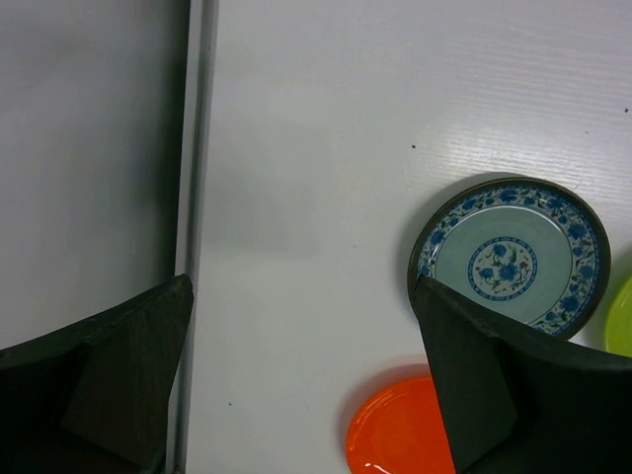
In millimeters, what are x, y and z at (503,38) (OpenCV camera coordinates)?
(128, -139, 267)

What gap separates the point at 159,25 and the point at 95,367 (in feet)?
1.005

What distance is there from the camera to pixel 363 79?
0.281m

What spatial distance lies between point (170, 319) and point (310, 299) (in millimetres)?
208

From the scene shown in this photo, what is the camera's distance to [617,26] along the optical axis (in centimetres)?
26.0

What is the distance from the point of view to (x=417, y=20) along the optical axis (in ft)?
0.880

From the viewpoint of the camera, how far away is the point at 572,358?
0.225 ft

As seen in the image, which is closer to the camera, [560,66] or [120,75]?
[560,66]

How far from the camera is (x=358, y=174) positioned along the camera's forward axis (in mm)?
299

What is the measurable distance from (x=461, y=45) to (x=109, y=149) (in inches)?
11.04

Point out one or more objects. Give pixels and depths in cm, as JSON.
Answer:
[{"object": "metal rail", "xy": [197, 147], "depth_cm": 31.5}, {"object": "orange plate", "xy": [399, 425], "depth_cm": 34.7}, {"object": "patterned plate", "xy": [509, 255], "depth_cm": 30.3}]

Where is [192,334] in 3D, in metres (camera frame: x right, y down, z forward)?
(-0.115, 0.087, 0.349)

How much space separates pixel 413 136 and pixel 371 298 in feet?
0.441

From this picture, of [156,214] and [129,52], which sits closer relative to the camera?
[129,52]

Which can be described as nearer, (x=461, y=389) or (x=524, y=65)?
(x=461, y=389)

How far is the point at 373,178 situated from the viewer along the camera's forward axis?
0.980 feet

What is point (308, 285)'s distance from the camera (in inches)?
12.83

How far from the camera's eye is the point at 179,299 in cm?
13.6
